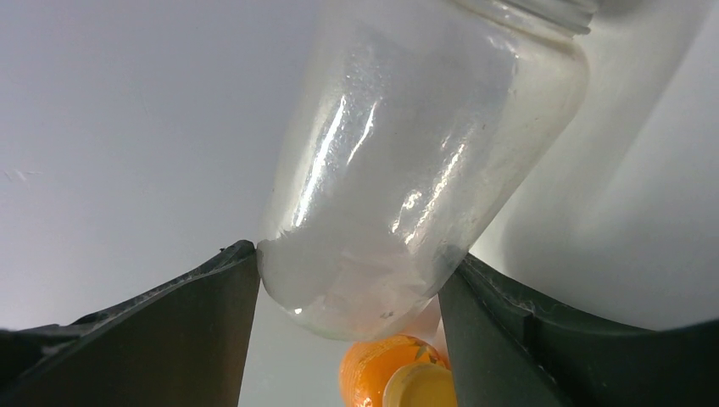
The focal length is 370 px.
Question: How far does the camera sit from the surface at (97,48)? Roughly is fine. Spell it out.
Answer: Fourteen centimetres

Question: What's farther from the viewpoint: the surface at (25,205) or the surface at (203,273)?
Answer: The surface at (25,205)

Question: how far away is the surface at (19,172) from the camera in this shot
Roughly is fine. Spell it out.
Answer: Eighteen centimetres

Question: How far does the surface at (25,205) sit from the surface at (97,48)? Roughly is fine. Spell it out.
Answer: Eleven centimetres

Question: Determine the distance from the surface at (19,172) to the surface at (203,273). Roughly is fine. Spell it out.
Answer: Fourteen centimetres

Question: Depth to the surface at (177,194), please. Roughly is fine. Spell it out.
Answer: Nineteen centimetres

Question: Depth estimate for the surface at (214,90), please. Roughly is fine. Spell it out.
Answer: Fifteen centimetres

